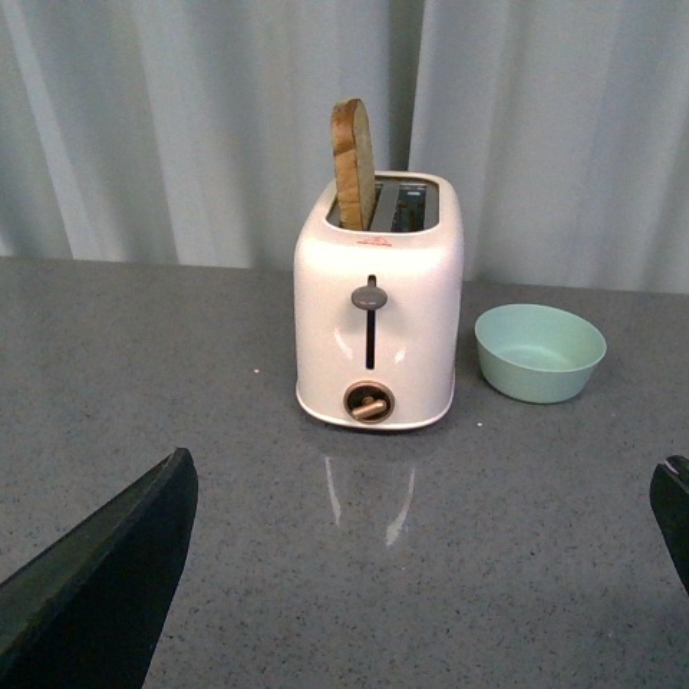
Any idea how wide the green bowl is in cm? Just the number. 11.5
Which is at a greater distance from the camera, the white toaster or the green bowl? green bowl
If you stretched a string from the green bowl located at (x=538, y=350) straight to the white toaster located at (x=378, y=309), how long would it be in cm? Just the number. 26.6
